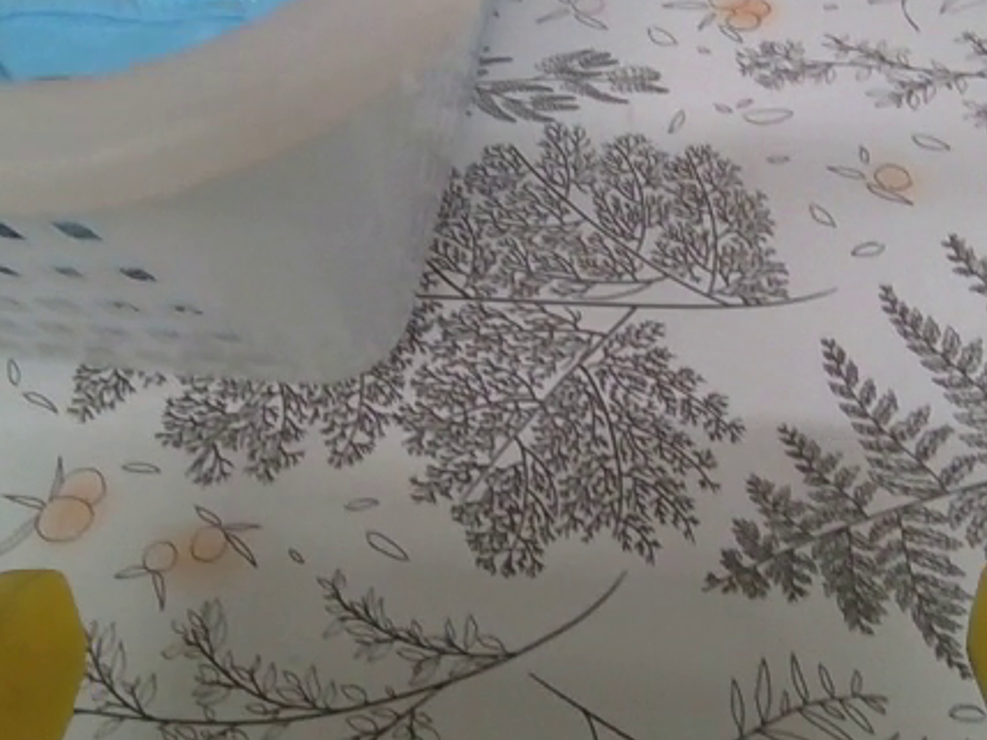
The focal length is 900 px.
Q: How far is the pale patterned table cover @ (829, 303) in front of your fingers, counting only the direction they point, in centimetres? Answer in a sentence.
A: The along-axis distance from the fingertips to the pale patterned table cover @ (829, 303) works out to 8.9 centimetres.
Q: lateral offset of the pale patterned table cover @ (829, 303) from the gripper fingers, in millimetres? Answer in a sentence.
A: The lateral offset of the pale patterned table cover @ (829, 303) from the gripper fingertips is 62 millimetres right.
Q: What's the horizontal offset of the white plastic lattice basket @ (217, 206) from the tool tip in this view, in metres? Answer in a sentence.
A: Laterally, the white plastic lattice basket @ (217, 206) lies away from the gripper tips by 0.035 metres left.
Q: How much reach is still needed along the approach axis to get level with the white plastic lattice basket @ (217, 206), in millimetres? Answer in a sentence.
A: The forward distance from the fingertips along the approach axis to the white plastic lattice basket @ (217, 206) is 28 millimetres.
